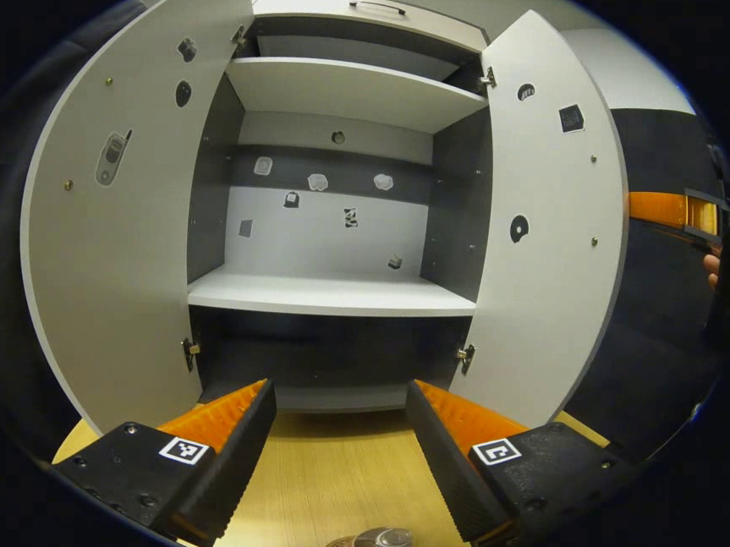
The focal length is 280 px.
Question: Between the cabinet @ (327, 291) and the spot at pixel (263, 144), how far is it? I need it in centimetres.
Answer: 41.0 centimeters

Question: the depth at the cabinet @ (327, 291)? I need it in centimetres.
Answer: 42.3 centimeters

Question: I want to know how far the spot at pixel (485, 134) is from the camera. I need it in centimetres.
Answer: 39.9 centimeters

